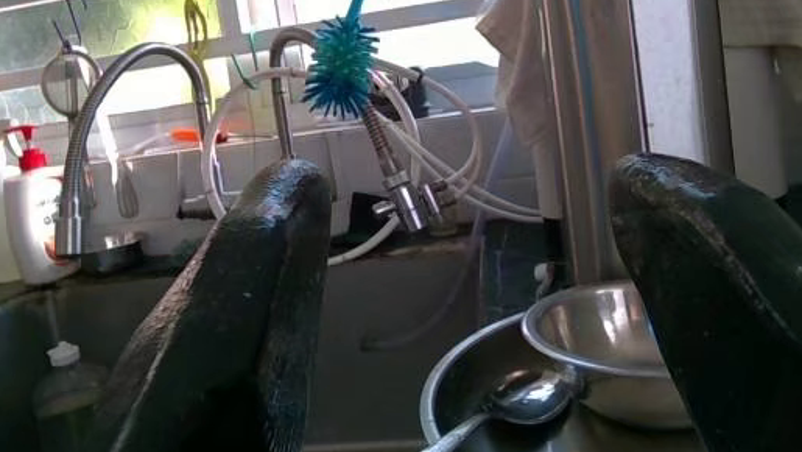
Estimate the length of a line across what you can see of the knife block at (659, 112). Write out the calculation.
Real span ~ 10.4 cm
Opposite edges: (553, 124), (726, 105)
Span in the image = sqrt((726 - 553)**2 + (124 - 105)**2) = 174 px
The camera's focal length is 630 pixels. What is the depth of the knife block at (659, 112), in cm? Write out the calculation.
Distance = focal length * real span / span in the image = 630 * 10.4 / 174 = 37.7 cm
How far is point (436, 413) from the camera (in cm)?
27.1
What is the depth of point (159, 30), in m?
0.77
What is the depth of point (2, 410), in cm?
64.7
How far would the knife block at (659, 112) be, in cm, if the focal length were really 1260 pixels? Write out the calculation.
Distance = focal length * real span / span in the image = 1260 * 10.4 / 174 = 75.3 cm
